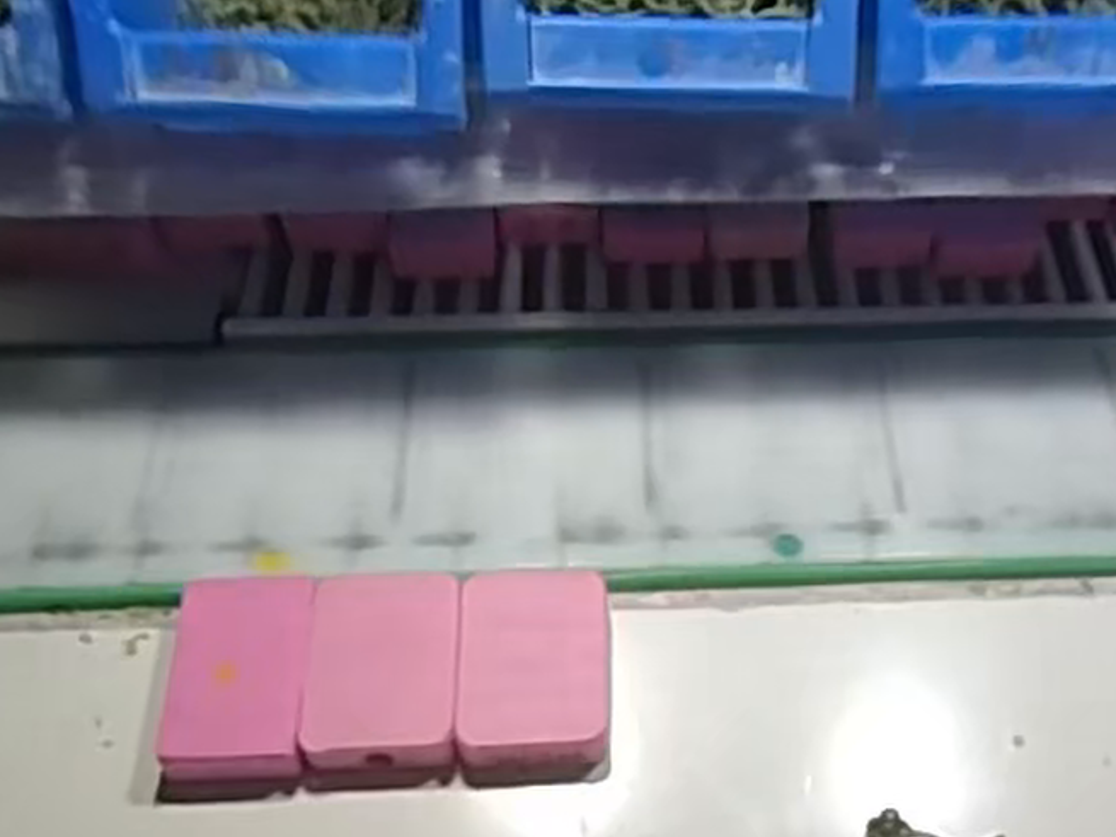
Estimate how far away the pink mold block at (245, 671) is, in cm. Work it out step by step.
Edges: (243, 576), (225, 792)
True size ≈ 7.4 cm
Size in the image = √((243 − 225)² + (792 − 576)²) = 217 px
Focal length ≈ 1320 px
Distance = focal length × true size / size in the image = 1320 × 7.4 / 217 = 45.0 cm
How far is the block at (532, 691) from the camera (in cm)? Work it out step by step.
Edges: (532, 571), (532, 783)
True size ≈ 7.3 cm
Size in the image = 783 − 571 = 212 px
Distance = focal length × true size / size in the image = 1320 × 7.3 / 212 = 45.5 cm
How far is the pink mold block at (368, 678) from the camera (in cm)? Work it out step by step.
Edges: (378, 574), (378, 783)
True size ≈ 7.1 cm
Size in the image = 783 − 574 = 209 px
Distance = focal length × true size / size in the image = 1320 × 7.1 / 209 = 44.8 cm
